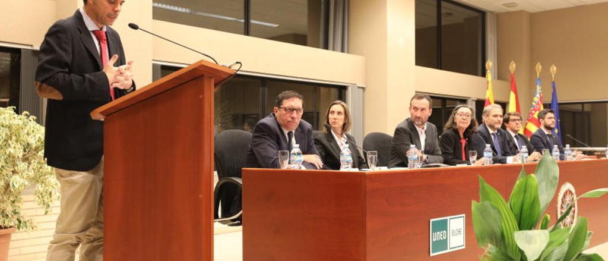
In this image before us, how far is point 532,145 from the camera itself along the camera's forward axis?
20.5 ft

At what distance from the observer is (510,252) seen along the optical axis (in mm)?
1058

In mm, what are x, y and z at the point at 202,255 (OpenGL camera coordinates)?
(-264, -325, -1559)

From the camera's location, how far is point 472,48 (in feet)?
34.2

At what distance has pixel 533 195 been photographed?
41.2 inches

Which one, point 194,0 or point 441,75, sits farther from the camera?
point 441,75

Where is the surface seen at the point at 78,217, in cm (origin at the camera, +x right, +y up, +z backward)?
(-74, -29, -197)

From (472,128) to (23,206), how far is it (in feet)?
11.0

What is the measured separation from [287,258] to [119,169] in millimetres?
1071

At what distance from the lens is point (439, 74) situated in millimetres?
8942

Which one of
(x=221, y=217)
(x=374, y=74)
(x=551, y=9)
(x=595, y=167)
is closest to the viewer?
(x=221, y=217)

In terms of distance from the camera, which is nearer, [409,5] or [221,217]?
[221,217]

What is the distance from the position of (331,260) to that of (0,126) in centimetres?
225

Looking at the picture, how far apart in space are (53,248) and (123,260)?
32cm

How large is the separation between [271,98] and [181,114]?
5274mm

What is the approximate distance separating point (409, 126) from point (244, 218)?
1930 mm

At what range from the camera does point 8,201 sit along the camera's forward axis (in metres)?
3.66

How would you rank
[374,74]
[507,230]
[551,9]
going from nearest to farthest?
1. [507,230]
2. [374,74]
3. [551,9]

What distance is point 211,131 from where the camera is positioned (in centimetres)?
157

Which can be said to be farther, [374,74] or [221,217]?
[374,74]

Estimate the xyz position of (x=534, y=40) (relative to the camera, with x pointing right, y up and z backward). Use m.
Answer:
(4.13, 1.61, -10.59)

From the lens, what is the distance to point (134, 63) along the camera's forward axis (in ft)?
15.9

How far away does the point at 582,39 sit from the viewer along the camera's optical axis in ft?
32.8
